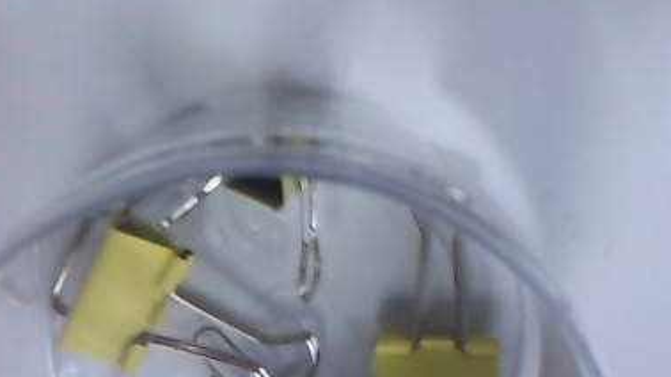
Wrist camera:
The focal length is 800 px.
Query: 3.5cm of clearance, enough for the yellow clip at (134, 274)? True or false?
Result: True
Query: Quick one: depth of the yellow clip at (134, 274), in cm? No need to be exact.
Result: 15
